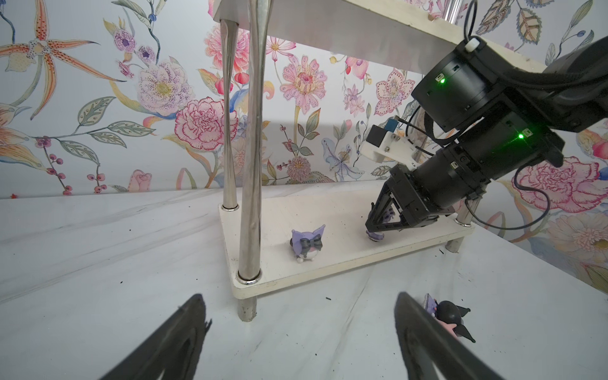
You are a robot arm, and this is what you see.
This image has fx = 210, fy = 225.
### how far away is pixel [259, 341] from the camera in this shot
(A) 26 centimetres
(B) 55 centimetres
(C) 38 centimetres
A

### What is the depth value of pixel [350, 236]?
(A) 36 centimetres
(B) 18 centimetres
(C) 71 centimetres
A

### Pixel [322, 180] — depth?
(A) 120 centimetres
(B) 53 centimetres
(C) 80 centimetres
C

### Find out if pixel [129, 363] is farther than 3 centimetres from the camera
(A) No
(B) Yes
B

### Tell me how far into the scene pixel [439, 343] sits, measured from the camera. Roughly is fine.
7 centimetres

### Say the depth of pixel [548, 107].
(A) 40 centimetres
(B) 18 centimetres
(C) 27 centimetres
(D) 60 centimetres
B

